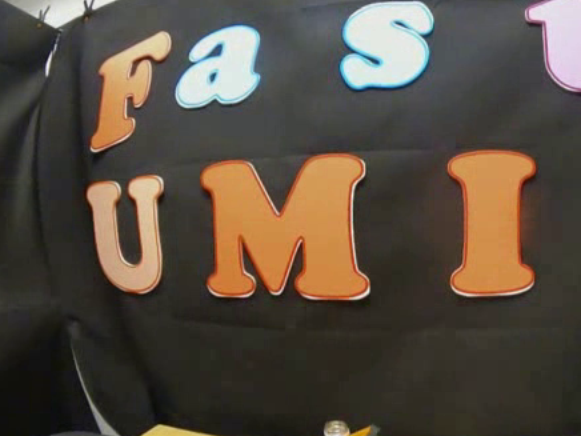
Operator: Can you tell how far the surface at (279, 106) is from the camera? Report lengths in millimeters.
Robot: Roughly 861 mm from the viewpoint.
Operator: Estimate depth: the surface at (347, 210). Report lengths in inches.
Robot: Depth: 31.1 in.
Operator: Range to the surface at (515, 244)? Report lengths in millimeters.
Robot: Roughly 672 mm.
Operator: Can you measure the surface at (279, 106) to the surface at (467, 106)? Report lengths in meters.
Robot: I get 0.375 m.
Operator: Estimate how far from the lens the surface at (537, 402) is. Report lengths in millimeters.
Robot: Approximately 635 mm.
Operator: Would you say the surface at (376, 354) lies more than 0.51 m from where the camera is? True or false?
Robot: True.
